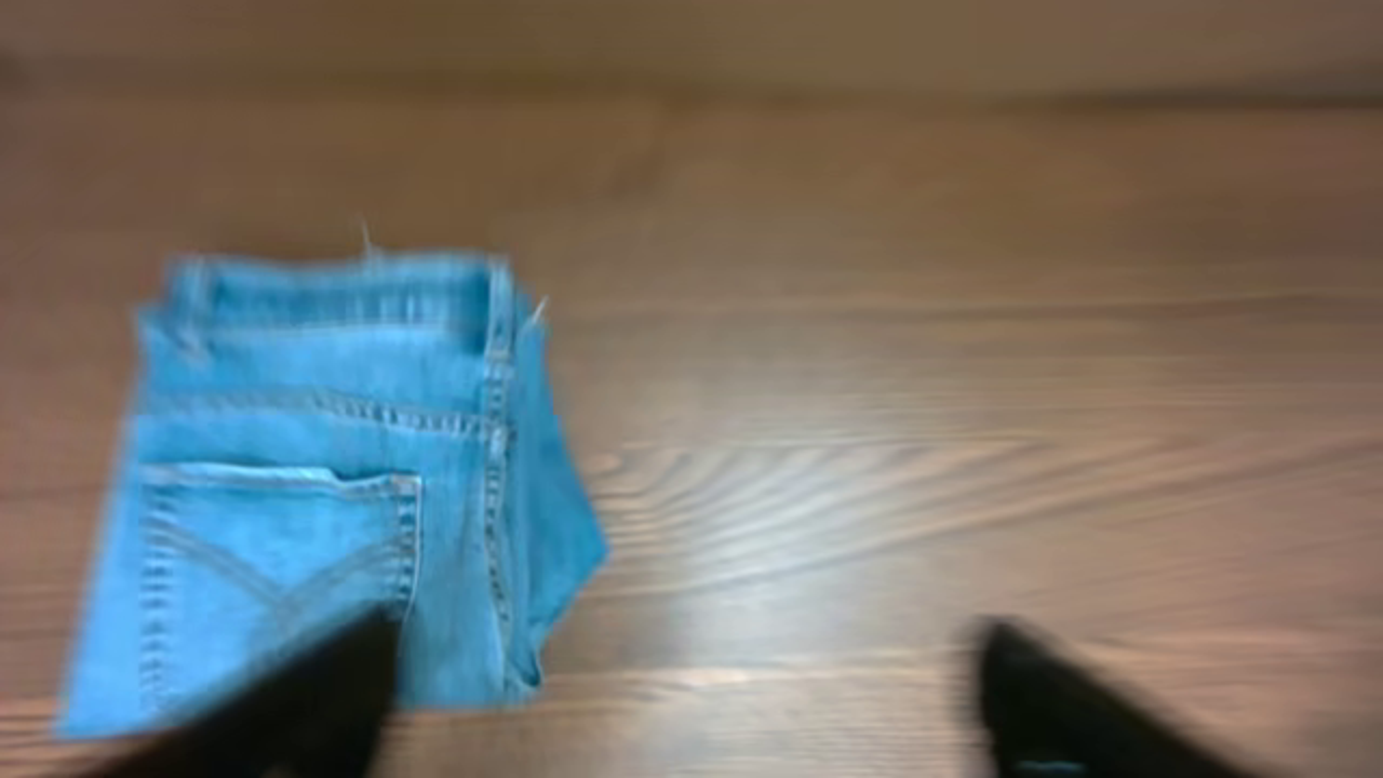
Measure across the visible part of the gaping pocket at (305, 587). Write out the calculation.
True size ≈ 12.9 cm
Opposite edges: (141, 584), (413, 590)
Apparent size = sqrt((413 - 141)^2 + (590 - 584)^2) = 272 px
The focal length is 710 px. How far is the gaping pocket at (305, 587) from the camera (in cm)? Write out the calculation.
Depth = focal length * true size / apparent size = 710 * 12.9 / 272 = 33.7 cm
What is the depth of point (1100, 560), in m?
0.43
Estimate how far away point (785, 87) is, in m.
0.49
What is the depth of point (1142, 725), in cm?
6.4
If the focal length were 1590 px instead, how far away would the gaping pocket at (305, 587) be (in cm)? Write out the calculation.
Depth = focal length * true size / apparent size = 1590 * 12.9 / 272 = 75.4 cm
